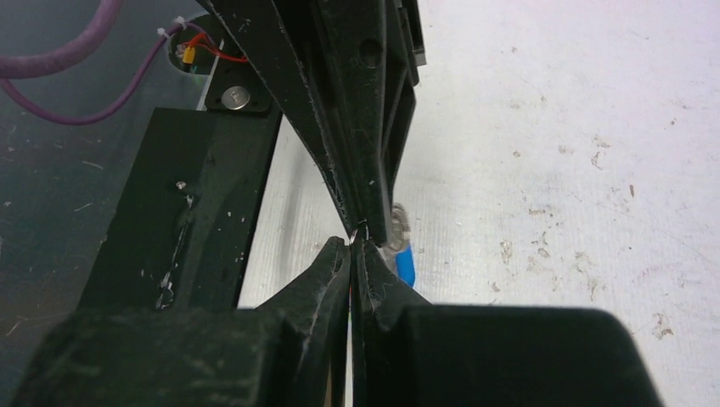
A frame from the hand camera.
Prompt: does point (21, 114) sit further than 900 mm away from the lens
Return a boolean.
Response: False

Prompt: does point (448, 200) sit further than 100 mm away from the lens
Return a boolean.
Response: True

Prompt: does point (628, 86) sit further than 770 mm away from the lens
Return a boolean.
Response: False

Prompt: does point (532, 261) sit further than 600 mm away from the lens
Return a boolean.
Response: False

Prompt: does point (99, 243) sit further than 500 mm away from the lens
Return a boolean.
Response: False

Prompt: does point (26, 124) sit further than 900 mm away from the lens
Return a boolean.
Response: False

